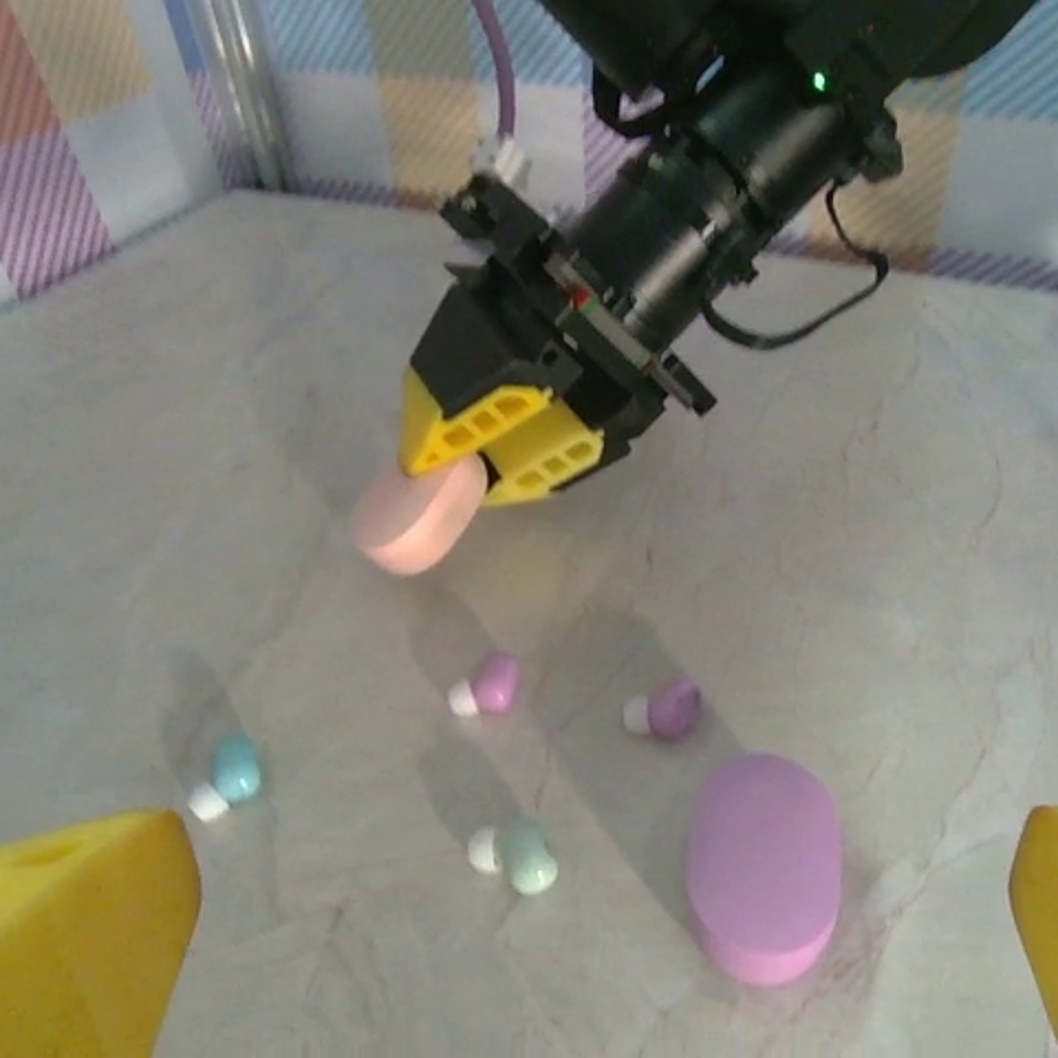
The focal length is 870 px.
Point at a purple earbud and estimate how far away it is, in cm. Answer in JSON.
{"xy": [668, 706], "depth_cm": 28.1}
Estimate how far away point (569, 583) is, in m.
0.345
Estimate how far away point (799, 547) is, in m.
0.356
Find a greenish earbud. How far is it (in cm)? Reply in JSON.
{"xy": [523, 856], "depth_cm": 24.3}
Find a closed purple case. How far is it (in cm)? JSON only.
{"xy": [763, 867], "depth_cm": 22.7}
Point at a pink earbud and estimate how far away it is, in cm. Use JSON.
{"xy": [492, 686], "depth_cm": 29.1}
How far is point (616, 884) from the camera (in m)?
0.249
